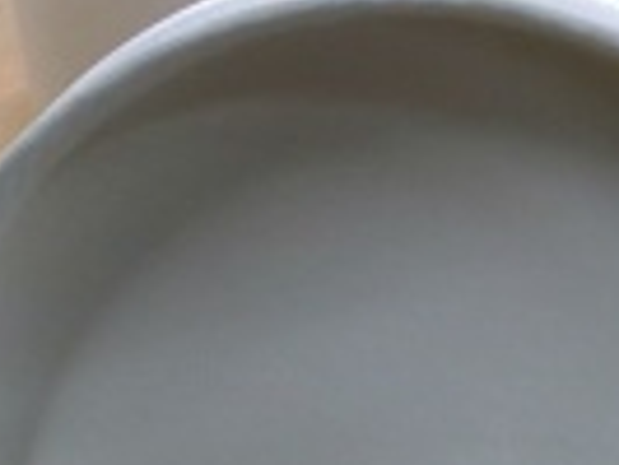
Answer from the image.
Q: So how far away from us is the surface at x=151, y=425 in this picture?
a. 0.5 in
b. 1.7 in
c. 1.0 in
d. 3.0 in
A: d
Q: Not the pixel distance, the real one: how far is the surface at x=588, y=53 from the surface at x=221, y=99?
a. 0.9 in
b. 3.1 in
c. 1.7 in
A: a
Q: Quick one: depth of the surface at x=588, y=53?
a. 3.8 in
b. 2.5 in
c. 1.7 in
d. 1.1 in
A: b
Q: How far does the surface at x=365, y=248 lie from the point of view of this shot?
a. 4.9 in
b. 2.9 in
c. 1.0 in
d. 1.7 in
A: b
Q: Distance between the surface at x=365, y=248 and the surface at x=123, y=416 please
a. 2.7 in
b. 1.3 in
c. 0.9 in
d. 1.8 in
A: c
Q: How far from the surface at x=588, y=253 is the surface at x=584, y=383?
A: 0.4 in
